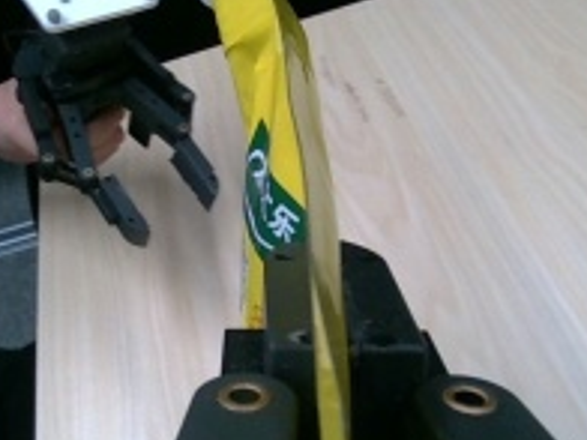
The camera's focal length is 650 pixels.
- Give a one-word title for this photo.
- Handover
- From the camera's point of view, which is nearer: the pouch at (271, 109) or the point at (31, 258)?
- The pouch at (271, 109)
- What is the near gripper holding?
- A yellow packet with a green logo
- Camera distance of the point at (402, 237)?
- Around 0.422 m
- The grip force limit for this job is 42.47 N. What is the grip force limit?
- 42.47 N
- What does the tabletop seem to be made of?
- It seems to be made of pale wood or a wood-look laminate.
